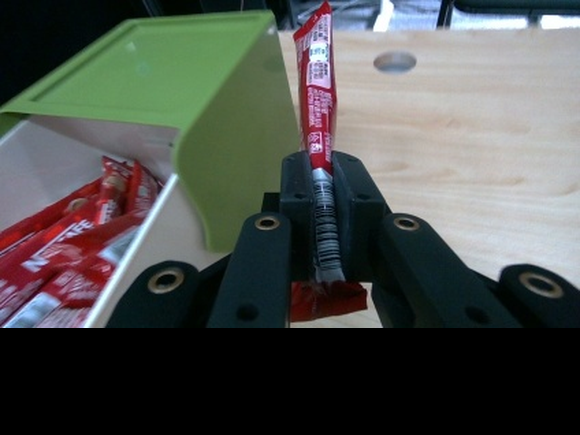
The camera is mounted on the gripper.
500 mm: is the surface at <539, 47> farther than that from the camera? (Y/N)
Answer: N
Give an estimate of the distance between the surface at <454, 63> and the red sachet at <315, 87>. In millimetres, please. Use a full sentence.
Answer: From the surface at <454, 63> to the red sachet at <315, 87> it is 286 mm.
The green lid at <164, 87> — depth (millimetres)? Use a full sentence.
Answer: The green lid at <164, 87> is at a depth of 166 mm.
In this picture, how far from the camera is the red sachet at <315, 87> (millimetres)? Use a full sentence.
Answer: The red sachet at <315, 87> lies at roughly 133 mm from the camera.
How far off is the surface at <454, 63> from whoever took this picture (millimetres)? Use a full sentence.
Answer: Seen from the camera, the surface at <454, 63> lies at a depth of 341 mm.
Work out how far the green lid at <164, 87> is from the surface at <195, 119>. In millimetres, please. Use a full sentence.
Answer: The straight-line distance between the green lid at <164, 87> and the surface at <195, 119> is 45 mm.
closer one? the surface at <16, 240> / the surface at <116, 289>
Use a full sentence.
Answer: Looking at the surface at <16, 240> and the surface at <116, 289>, the camera sits closer to the surface at <116, 289>.
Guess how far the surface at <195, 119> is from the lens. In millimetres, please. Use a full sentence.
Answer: The distance from the camera to the surface at <195, 119> comes out to 136 mm.
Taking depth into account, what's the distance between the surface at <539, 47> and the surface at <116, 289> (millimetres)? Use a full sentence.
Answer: The 3D distance between the surface at <539, 47> and the surface at <116, 289> comes to 447 mm.
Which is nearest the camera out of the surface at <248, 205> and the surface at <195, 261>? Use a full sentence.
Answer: Looking at the surface at <248, 205> and the surface at <195, 261>, what sits nearer the lens is the surface at <195, 261>.
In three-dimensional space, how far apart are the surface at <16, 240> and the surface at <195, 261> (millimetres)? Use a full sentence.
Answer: The direct distance between the surface at <16, 240> and the surface at <195, 261> works out to 119 mm.
